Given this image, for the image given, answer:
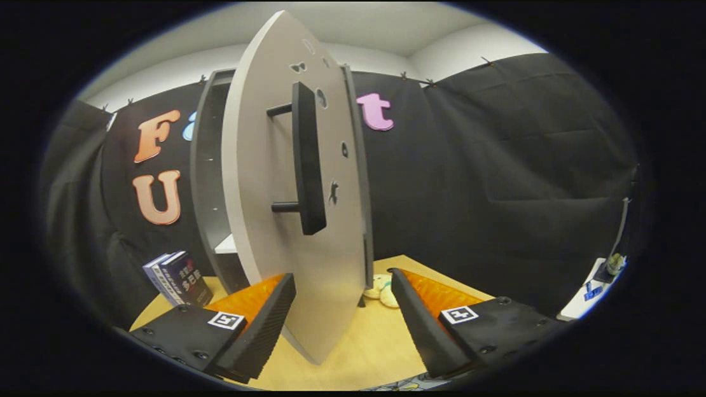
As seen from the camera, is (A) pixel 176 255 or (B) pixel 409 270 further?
(B) pixel 409 270

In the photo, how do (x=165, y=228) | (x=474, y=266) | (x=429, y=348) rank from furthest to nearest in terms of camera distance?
(x=474, y=266), (x=165, y=228), (x=429, y=348)

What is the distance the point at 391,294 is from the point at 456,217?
2.484 feet

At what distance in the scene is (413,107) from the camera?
3.788 feet

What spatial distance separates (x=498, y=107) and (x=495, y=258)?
979 millimetres

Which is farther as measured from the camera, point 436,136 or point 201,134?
point 436,136

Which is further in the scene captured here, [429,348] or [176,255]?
[176,255]

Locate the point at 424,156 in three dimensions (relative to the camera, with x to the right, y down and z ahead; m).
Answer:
(0.423, -0.286, 1.158)

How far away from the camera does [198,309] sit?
0.225ft

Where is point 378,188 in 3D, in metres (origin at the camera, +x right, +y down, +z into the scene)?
(0.132, -0.062, 1.060)

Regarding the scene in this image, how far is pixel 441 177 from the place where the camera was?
3.909ft

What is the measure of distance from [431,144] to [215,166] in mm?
1143

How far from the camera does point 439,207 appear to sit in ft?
3.87

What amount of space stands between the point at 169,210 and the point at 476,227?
5.106ft

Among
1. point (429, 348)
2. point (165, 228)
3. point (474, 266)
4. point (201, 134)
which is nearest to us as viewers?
point (429, 348)

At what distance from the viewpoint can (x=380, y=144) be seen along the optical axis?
3.518 feet

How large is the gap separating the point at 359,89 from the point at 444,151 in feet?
2.21

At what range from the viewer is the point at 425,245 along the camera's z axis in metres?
1.15

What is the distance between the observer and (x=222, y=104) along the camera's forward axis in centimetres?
49.3

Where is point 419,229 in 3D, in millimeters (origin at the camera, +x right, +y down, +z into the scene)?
(380, 198, 1134)

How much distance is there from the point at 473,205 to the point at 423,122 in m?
0.65

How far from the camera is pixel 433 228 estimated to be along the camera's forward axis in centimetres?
116.3

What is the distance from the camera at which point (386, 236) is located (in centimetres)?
107.2
